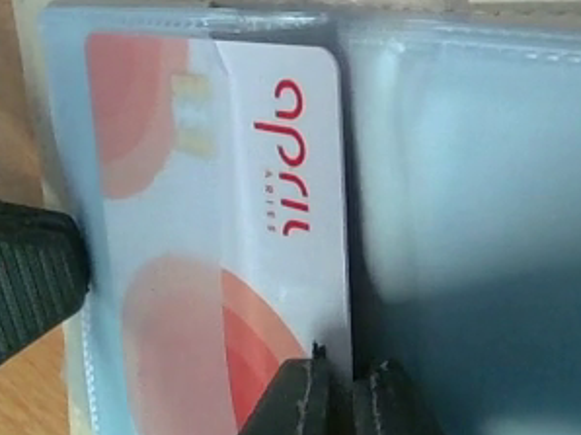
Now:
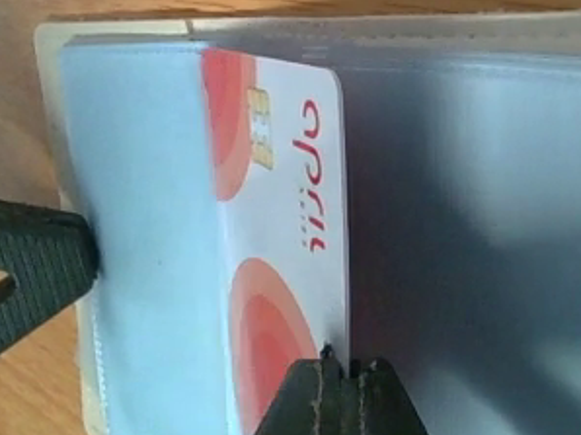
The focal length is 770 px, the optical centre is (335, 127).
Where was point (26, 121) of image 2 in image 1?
[3, 95]
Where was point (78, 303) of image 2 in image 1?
[66, 323]
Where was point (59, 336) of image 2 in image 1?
[43, 351]
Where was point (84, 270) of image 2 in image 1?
[73, 284]
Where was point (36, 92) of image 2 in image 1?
[15, 60]
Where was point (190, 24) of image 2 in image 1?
out of view
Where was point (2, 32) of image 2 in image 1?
out of view
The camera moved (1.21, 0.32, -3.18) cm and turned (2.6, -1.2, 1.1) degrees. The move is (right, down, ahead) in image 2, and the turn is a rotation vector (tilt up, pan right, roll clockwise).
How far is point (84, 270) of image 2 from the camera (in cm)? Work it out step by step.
Same point in image 1: (73, 284)
Lens distortion: small
Without the rotation = (73, 284) rotated by (-2.6, 1.2, -1.1) degrees = (92, 324)
Disparity in y = 324 − 270 = 54 px
Pixels from centre = 324 − 127 = 197 px
Depth = (focal length × move down − pixels from centre × move ahead) / disparity = (770 × 0.32 − 197 × (-3.18)) / 54 = (246.4 − (-626.46)) / 54 = 872.86 / 54 = 16.2 cm
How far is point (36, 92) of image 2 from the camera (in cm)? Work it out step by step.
Same point in image 1: (15, 60)
Lens distortion: small
Without the rotation = (15, 60) rotated by (-2.6, 1.2, -1.1) degrees = (34, 101)
Disparity in y = 101 − 92 = 9 px, too small to triangulate
Depth ≈ 18.8 cm
